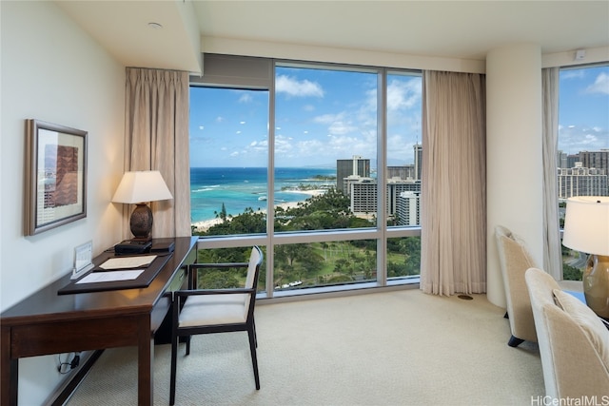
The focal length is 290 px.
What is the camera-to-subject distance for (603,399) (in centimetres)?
127

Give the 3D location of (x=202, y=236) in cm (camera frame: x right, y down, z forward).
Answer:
(-110, 36, 312)

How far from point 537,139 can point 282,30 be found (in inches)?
108

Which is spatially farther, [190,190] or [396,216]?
[396,216]

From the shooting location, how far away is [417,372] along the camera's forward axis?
6.73 feet

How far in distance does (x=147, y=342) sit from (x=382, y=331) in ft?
6.44

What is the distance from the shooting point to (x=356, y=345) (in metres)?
2.38

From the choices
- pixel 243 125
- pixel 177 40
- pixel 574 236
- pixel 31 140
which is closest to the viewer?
pixel 31 140

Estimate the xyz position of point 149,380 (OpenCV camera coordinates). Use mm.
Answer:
(-737, 848, 1378)

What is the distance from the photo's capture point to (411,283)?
3586 millimetres

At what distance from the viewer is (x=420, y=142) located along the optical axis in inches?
140

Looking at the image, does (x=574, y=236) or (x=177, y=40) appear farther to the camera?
(x=177, y=40)

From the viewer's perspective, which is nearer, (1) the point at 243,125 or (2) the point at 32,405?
(2) the point at 32,405

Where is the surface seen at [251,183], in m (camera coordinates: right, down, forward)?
(-0.59, -0.21, 3.22)

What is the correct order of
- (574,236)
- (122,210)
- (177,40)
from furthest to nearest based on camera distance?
(122,210) → (177,40) → (574,236)

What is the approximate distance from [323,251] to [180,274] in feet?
5.78

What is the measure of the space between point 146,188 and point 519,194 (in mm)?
3549

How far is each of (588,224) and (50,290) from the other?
3080 millimetres

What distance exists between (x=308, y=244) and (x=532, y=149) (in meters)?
2.53

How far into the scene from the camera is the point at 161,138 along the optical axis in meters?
2.75

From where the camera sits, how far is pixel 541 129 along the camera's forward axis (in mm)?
3096

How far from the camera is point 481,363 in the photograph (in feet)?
7.02

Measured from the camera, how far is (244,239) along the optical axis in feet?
10.3
